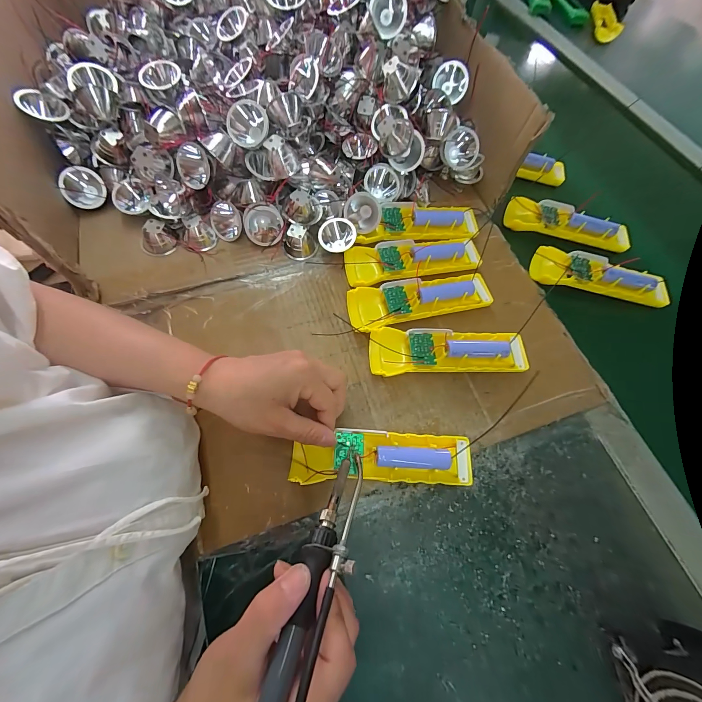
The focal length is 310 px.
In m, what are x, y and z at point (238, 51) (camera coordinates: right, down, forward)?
(-0.131, -0.349, 0.365)

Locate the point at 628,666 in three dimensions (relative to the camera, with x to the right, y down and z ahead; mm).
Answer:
(192, 219, 217)

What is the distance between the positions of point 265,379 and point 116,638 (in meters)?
0.153

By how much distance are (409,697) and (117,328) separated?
0.351 m

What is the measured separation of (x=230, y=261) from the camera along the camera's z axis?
364 millimetres

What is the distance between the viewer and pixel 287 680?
16.1 cm

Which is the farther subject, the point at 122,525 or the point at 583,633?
the point at 583,633

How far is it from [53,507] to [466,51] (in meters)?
0.546

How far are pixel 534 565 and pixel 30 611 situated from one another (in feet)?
1.068

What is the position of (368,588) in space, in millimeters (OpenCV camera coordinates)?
(15, 197, 259)

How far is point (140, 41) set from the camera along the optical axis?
1.161 ft

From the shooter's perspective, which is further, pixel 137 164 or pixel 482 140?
pixel 482 140

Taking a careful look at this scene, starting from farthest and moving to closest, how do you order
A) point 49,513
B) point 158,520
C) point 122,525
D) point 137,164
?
point 137,164 → point 158,520 → point 122,525 → point 49,513

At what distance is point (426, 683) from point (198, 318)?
0.379 metres

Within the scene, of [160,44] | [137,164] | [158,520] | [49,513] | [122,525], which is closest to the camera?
[49,513]

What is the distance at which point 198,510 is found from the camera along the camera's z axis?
234 millimetres

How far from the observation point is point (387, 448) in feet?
0.888

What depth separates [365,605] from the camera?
0.255 metres

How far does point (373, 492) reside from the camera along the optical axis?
28.4 centimetres

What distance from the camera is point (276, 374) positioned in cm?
23.4

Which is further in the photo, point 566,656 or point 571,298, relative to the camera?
point 571,298

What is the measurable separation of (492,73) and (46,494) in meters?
0.520

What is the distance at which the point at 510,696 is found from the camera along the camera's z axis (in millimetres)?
226
